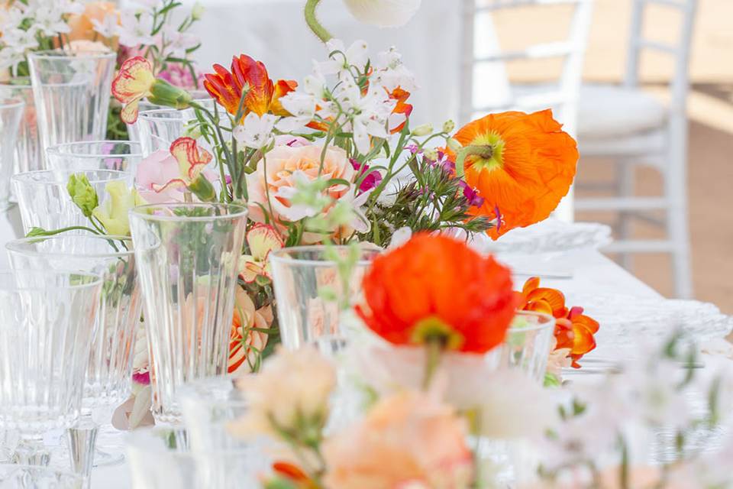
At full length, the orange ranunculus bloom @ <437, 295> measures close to 0.08 m.
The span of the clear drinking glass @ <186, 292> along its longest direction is 0.15 m.
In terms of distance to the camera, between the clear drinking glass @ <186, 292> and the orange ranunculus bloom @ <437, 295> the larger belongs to the clear drinking glass.
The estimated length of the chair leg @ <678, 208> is 0.43 m.
